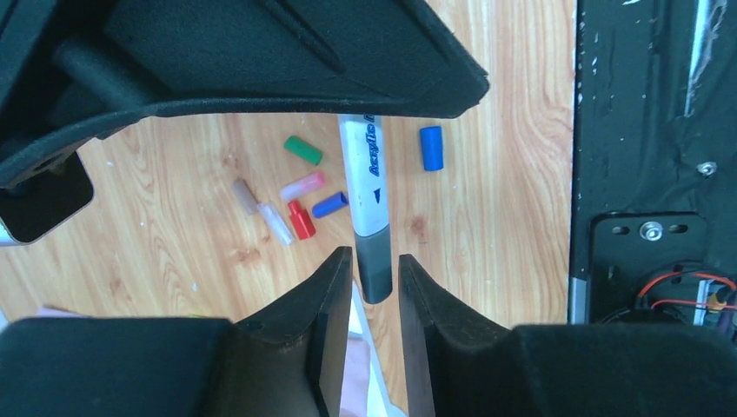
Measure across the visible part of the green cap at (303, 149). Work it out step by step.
Physical size ≈ 3.3 cm
Edges: (286, 139), (321, 160)
Size in the image = √((321 - 286)² + (160 - 139)²) = 41 px
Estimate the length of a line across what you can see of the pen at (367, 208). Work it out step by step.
Physical size ≈ 1.2 cm
Edges: (350, 210), (387, 206)
Size in the image = √((387 - 350)² + (210 - 206)²) = 37 px
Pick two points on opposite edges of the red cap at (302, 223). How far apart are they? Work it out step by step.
Physical size ≈ 3.5 cm
Edges: (292, 200), (308, 237)
Size in the image = √((308 - 292)² + (237 - 200)²) = 40 px
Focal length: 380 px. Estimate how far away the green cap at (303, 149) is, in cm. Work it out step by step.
Depth = focal length · physical size / size in the image = 380 · 3.3 / 41 = 30.6 cm
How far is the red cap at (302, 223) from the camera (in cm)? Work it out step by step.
Depth = focal length · physical size / size in the image = 380 · 3.5 / 40 = 33.2 cm
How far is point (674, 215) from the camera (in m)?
0.255
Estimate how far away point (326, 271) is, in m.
0.117
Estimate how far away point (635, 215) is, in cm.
26.3
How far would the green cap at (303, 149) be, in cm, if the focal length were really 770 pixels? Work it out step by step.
Depth = focal length · physical size / size in the image = 770 · 3.3 / 41 = 62.0 cm
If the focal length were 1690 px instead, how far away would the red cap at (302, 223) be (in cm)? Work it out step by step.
Depth = focal length · physical size / size in the image = 1690 · 3.5 / 40 = 147.9 cm
